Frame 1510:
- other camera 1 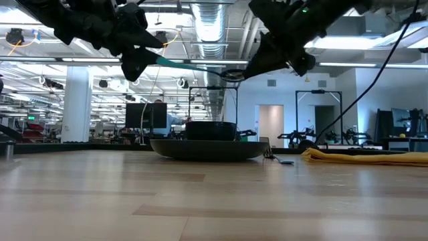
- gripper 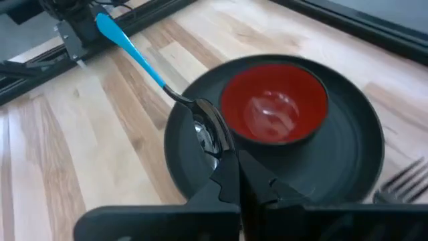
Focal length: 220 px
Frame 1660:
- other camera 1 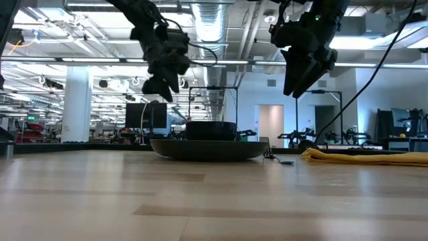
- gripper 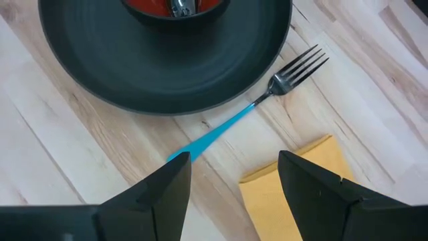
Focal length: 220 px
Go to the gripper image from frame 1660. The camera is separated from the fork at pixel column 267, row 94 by 24.2 cm.
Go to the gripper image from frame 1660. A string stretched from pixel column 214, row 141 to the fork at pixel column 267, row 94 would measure 7.9 cm.
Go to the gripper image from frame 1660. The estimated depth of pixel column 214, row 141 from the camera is 23.3 cm.
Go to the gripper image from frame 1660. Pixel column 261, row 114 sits 24.0 cm from the camera.
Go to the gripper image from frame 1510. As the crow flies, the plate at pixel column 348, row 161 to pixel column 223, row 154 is 20.9 cm.
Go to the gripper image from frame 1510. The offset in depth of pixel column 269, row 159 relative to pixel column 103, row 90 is -14.1 cm.
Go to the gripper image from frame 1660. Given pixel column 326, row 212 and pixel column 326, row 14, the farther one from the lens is pixel column 326, row 14.
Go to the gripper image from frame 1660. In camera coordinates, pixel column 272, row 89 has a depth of 24.2 cm.
